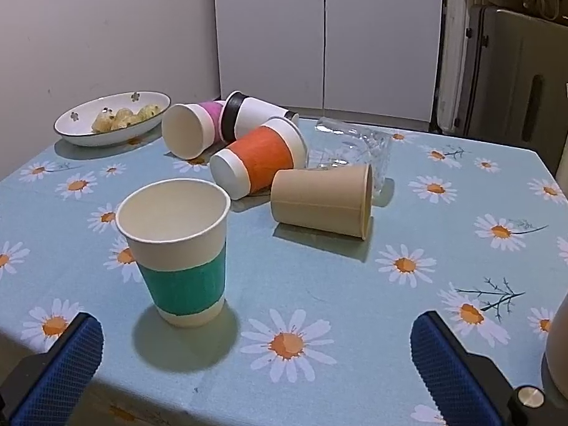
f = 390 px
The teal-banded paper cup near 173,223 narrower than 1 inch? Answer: No
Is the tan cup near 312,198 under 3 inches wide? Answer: Yes
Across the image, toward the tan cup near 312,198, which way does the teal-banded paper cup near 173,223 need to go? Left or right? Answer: right
